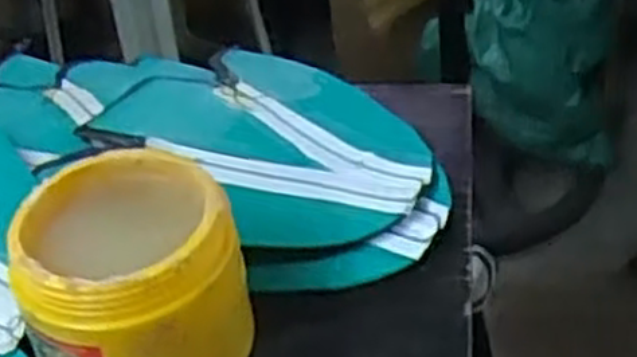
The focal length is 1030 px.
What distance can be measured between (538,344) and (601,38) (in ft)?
1.537

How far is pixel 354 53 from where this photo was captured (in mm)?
1824

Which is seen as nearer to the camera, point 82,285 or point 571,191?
point 82,285

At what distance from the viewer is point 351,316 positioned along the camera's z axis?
19.20 inches

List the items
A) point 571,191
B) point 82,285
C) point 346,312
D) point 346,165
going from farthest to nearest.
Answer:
point 571,191
point 346,165
point 346,312
point 82,285

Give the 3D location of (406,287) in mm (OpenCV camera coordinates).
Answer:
(43, 53, 498)

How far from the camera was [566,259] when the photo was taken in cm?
155.4

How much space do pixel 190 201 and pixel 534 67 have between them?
3.870ft

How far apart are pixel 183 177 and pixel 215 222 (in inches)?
1.64

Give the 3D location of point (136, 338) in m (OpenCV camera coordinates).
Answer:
(-0.071, 0.063, 0.406)

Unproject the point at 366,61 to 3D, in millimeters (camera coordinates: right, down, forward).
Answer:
(85, -208, 1808)

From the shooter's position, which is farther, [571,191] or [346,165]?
[571,191]

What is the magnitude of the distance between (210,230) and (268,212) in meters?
0.115

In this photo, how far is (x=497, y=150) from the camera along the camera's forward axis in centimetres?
159.5

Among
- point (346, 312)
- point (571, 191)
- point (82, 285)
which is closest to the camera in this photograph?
point (82, 285)

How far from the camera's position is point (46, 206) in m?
0.442

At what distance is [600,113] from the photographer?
1592 mm

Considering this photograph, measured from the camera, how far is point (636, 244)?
5.094ft

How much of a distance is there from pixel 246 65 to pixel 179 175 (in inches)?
8.07

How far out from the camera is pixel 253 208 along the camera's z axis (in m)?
0.524

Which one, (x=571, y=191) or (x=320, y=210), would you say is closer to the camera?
(x=320, y=210)

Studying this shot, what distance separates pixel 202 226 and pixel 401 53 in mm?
1392

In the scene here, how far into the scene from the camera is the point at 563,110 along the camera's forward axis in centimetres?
156.8
